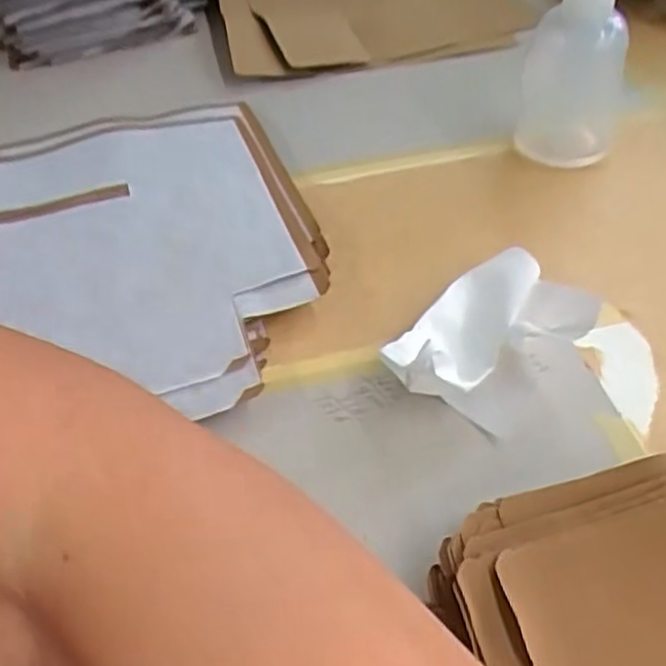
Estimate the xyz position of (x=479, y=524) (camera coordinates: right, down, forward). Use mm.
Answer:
(58, 76, 288)

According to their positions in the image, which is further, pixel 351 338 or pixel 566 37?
pixel 566 37

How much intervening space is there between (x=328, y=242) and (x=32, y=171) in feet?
0.748

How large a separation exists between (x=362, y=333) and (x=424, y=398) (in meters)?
0.057

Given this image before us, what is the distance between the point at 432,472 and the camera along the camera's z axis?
33.4cm

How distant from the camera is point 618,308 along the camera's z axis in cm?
39.8

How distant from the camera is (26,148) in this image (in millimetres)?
518

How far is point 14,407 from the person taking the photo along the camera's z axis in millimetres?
147

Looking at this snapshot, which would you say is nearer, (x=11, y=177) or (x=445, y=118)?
(x=11, y=177)

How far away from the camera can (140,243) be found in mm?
444

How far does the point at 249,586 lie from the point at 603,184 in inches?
15.77

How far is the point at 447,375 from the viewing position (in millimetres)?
342

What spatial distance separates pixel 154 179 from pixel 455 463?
0.889ft

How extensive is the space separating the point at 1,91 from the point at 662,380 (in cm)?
52.2

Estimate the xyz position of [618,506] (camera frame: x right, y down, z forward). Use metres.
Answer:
(0.109, 0.066, 0.275)

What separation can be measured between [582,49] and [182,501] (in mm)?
413

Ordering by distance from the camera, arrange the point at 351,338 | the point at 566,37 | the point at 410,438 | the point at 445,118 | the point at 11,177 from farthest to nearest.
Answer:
1. the point at 445,118
2. the point at 11,177
3. the point at 566,37
4. the point at 351,338
5. the point at 410,438

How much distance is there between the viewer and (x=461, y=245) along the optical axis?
0.453 m

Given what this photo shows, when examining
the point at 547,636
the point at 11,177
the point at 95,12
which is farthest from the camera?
the point at 95,12

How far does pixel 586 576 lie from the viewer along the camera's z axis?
10.29 inches

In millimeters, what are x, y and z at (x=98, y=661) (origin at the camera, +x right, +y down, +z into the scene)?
(-44, 62, 139)

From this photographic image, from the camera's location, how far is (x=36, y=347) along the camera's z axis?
0.541ft

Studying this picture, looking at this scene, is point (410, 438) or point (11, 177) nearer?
point (410, 438)
